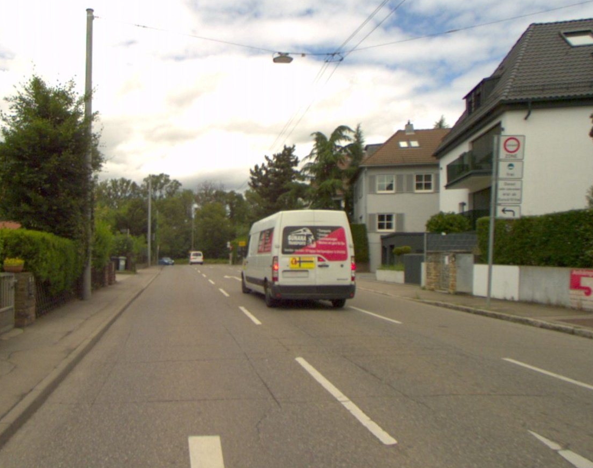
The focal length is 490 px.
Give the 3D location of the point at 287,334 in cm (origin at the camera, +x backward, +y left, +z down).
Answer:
(-840, 24, 169)

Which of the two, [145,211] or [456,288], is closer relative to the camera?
[456,288]

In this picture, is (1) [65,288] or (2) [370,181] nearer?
(1) [65,288]

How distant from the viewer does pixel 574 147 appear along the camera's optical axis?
76.1 ft

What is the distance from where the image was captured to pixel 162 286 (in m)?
21.7

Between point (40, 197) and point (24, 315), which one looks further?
point (40, 197)

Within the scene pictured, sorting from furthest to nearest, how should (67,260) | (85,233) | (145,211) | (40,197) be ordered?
1. (145,211)
2. (85,233)
3. (40,197)
4. (67,260)

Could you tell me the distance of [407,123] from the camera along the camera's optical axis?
144 feet

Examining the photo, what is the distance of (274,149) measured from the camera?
5533cm

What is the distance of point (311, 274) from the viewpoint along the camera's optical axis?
11.4m

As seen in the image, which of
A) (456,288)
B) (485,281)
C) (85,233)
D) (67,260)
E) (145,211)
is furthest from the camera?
(145,211)

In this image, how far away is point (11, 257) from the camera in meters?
8.53

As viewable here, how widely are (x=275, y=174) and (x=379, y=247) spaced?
17417mm

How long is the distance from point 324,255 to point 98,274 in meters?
8.89

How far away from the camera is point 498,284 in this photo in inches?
620

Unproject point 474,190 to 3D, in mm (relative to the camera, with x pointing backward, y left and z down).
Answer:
(-28198, -8447, -2178)

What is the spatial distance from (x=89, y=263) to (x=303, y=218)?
247 inches

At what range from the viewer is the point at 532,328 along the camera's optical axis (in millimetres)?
10285

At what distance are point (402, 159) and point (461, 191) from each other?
10776 mm

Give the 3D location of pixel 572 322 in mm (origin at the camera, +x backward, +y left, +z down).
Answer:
(-10531, -4815, 1658)

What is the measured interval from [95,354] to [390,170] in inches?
1533

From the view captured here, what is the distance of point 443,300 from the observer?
14822 millimetres

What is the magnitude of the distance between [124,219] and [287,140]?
2000 centimetres
